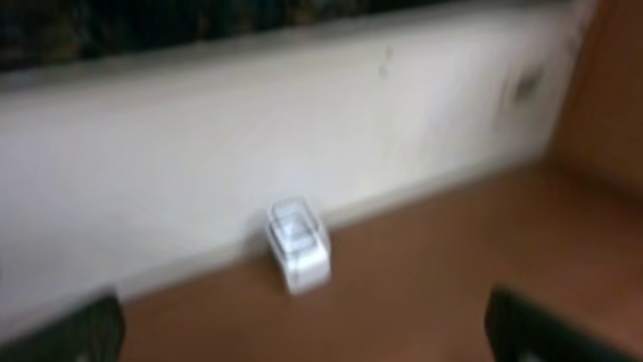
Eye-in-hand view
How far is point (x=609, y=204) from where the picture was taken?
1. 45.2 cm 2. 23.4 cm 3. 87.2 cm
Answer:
3
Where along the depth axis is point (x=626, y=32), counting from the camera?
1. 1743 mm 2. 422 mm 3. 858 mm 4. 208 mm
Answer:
3
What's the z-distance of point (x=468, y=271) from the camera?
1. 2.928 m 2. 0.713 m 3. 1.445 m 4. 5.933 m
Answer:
2
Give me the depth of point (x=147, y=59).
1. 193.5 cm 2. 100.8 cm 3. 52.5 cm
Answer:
3
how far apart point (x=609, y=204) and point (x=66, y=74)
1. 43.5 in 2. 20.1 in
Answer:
1
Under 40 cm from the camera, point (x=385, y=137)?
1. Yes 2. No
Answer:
2
